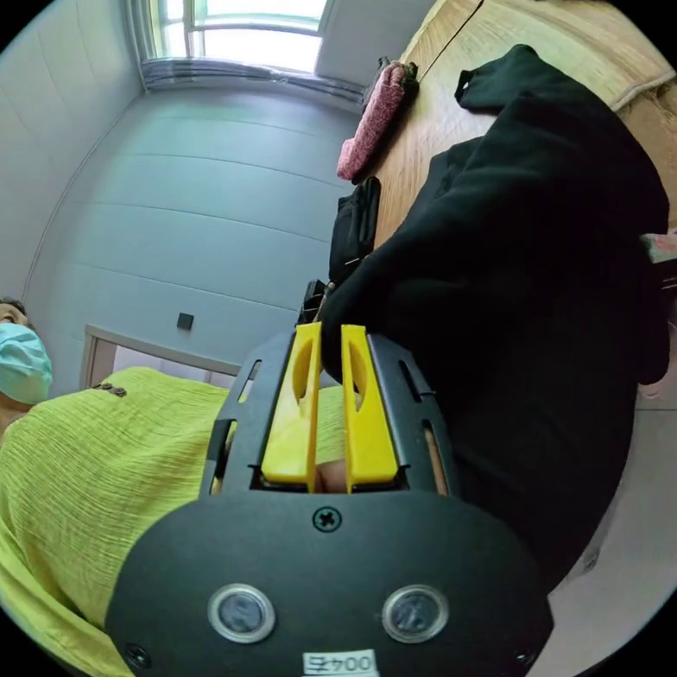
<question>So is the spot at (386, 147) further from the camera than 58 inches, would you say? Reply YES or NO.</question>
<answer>NO</answer>
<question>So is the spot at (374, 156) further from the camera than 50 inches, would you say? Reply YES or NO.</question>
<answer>NO</answer>
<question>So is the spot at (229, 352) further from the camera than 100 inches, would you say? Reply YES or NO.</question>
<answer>NO</answer>
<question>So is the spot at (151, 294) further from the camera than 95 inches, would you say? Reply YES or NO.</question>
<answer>NO</answer>
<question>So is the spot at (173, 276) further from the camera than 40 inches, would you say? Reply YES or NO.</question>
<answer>YES</answer>
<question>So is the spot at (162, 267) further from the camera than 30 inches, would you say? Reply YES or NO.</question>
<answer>YES</answer>
